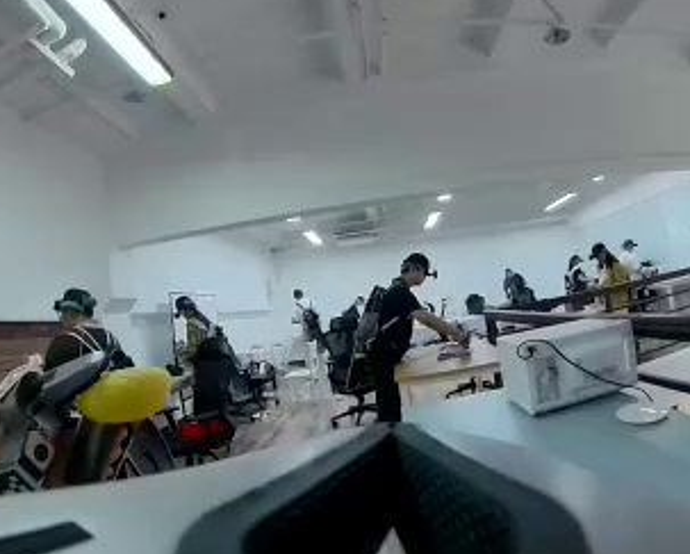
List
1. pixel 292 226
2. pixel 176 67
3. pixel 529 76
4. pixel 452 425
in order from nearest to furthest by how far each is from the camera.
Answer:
1. pixel 452 425
2. pixel 176 67
3. pixel 529 76
4. pixel 292 226

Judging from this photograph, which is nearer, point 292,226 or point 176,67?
point 176,67

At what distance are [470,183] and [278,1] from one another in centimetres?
215.1

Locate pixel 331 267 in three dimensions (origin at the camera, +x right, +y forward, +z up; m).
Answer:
(-0.239, 5.964, 0.153)

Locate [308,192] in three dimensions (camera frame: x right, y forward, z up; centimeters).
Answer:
(-33.2, 299.0, 73.7)

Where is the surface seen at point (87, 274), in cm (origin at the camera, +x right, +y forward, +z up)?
(-236.6, 287.6, -1.7)

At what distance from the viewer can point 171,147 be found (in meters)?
3.20

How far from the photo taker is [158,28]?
78.08 inches

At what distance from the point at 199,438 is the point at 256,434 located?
1.34 meters

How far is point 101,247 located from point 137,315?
2.809 feet

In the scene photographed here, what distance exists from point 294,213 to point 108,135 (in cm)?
208.7

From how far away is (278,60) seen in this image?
271.8cm

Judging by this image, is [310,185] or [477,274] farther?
[477,274]

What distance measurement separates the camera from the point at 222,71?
2726 millimetres

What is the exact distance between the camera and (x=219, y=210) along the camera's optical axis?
309.4 cm

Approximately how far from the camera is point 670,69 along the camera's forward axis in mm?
2608

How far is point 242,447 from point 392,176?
2.90m

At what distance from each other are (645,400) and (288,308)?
5.55m

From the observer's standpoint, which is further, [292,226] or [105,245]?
[292,226]

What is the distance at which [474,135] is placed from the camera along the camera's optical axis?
2845mm

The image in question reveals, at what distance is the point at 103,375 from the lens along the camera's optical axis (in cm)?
30.7

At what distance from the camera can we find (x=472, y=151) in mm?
2837

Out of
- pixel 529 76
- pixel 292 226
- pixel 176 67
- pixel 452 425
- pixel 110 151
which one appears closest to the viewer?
pixel 452 425
